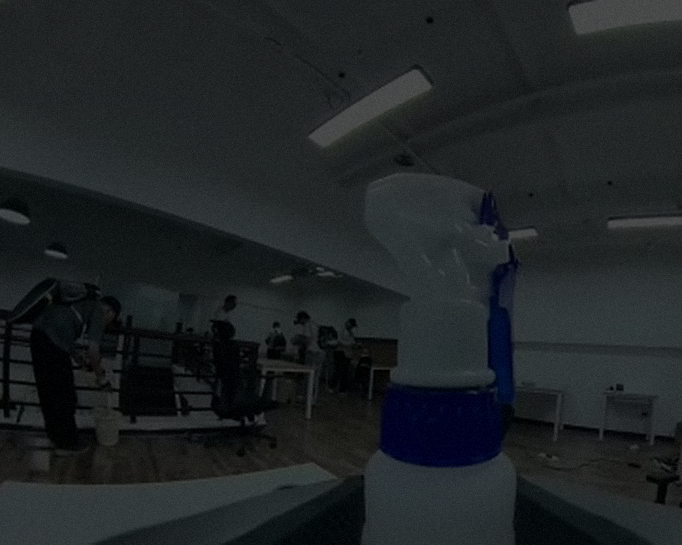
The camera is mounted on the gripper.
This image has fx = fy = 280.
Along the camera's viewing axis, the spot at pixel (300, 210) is 3.8 m out.
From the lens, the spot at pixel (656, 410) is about 2.0 m away.
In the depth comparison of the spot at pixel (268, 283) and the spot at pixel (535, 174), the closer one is the spot at pixel (535, 174).
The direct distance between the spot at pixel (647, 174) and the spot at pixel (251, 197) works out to 4.5 m.
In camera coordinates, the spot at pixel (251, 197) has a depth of 3.4 m.
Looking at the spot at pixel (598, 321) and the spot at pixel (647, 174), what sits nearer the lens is the spot at pixel (647, 174).
